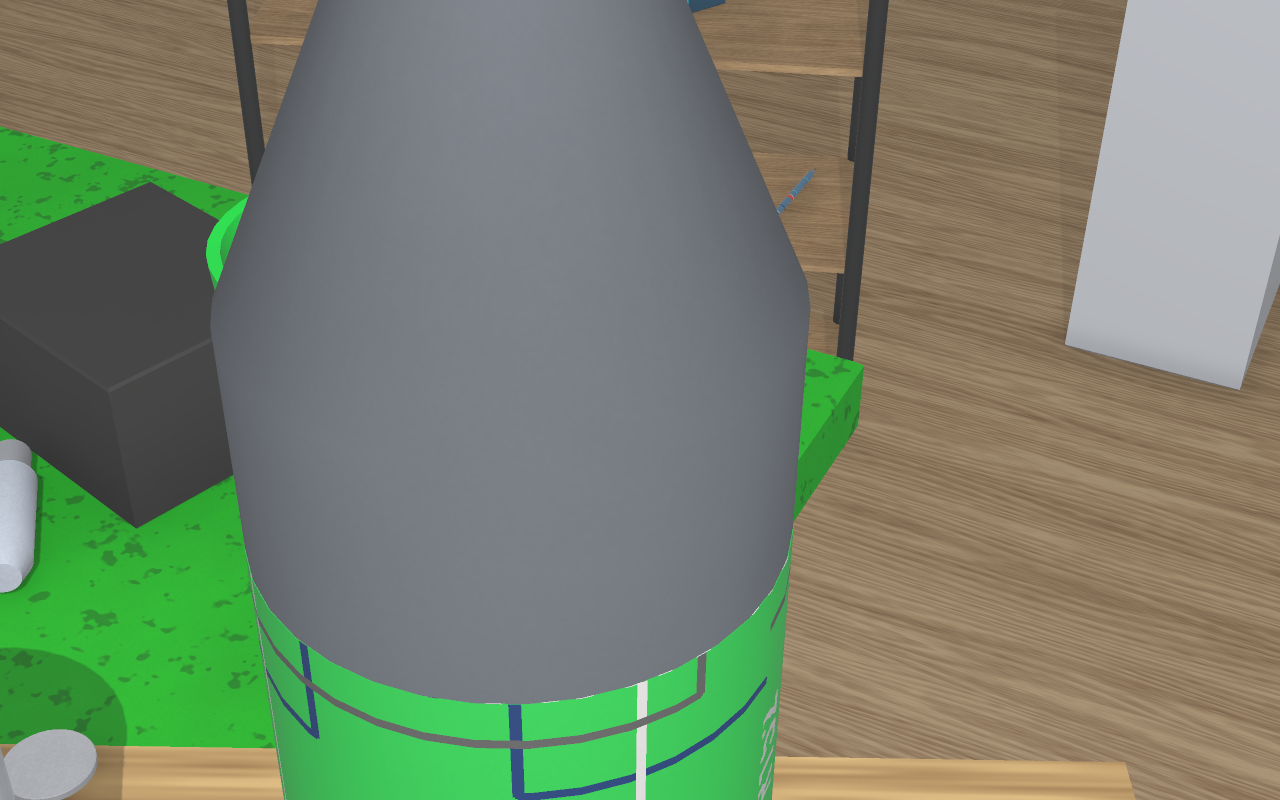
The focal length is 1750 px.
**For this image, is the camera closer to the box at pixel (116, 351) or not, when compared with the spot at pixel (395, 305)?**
No.

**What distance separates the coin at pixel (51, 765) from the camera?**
Around 401mm.

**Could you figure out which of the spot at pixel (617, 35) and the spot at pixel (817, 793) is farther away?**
The spot at pixel (817, 793).

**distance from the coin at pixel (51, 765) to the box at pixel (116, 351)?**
Around 115mm.

